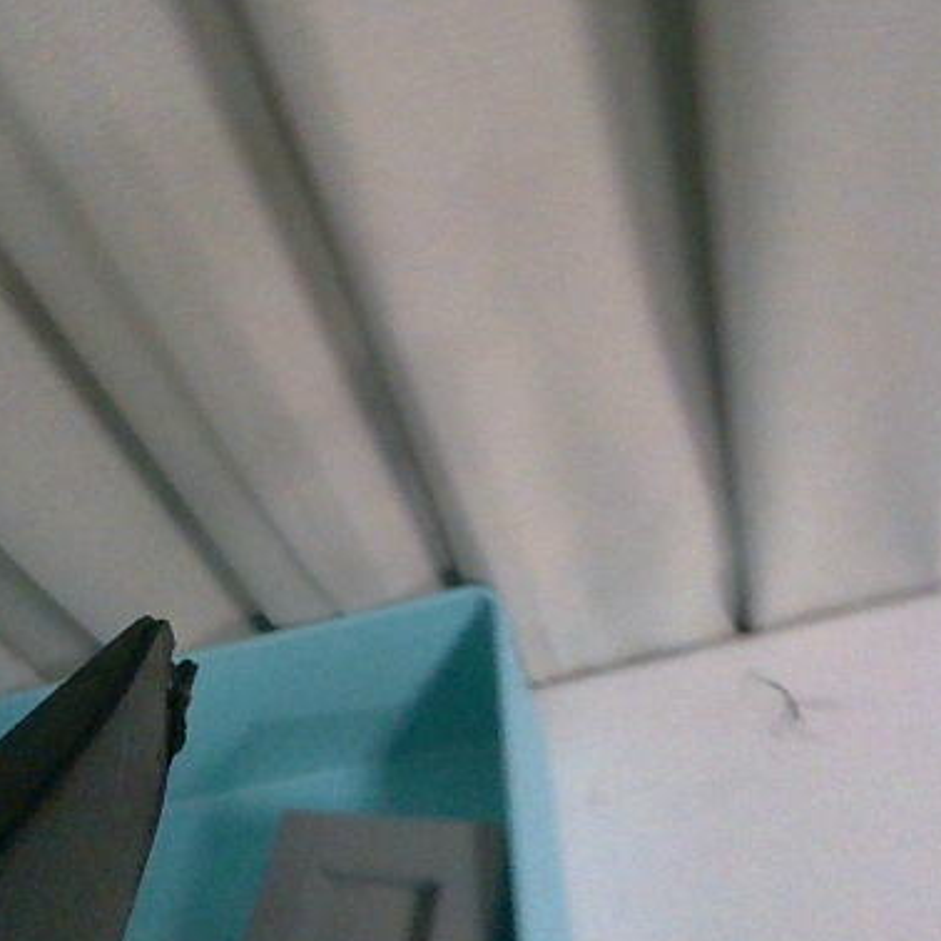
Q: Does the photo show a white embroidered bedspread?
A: No
